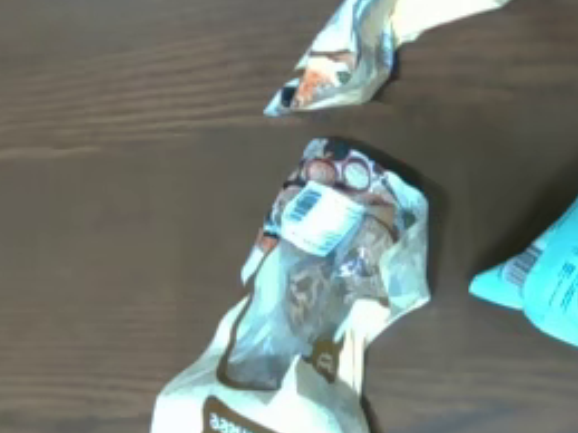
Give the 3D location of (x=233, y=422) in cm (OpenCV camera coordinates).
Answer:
(-3.0, 11.1, 38.6)

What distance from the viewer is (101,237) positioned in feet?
1.66

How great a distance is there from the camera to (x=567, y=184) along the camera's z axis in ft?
1.33

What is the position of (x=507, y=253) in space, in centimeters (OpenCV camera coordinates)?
(12.3, 2.1, 40.4)

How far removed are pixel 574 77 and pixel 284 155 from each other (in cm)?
18.3

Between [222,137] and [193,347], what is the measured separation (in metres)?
0.14

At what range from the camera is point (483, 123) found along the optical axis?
1.426 ft

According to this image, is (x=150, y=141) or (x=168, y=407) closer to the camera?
(x=168, y=407)

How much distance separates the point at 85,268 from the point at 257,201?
0.13 meters

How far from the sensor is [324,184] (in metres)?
0.43

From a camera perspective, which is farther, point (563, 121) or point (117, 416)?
point (117, 416)

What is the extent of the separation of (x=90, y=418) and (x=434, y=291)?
0.23 metres

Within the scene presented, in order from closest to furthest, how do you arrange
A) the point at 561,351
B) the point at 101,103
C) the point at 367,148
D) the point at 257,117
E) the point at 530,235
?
the point at 561,351
the point at 530,235
the point at 367,148
the point at 257,117
the point at 101,103

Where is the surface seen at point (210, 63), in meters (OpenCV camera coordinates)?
(-0.055, -0.109, 0.524)

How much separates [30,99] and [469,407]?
40.6 centimetres

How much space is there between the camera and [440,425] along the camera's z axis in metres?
0.39

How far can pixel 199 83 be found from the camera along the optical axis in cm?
52.1

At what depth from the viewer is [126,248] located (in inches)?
19.57

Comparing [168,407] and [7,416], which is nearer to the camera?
[168,407]

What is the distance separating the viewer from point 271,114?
1.520 feet

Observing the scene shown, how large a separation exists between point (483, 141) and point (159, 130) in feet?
0.74

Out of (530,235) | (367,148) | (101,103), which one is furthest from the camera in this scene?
(101,103)

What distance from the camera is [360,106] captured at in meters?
0.47
